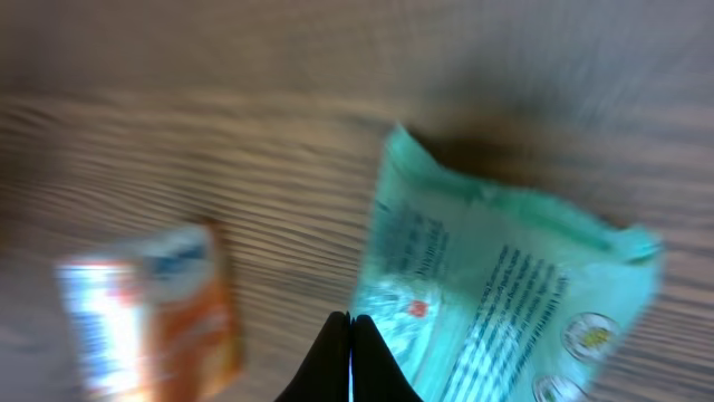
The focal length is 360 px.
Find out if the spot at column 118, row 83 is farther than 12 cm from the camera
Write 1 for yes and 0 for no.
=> 1
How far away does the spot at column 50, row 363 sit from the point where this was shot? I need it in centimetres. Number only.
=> 23.8
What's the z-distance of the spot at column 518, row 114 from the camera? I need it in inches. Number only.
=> 4.4
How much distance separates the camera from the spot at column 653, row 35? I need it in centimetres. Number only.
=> 9.7
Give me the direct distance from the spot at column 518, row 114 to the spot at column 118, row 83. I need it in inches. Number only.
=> 7.0
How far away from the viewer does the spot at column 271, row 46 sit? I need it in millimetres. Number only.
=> 140
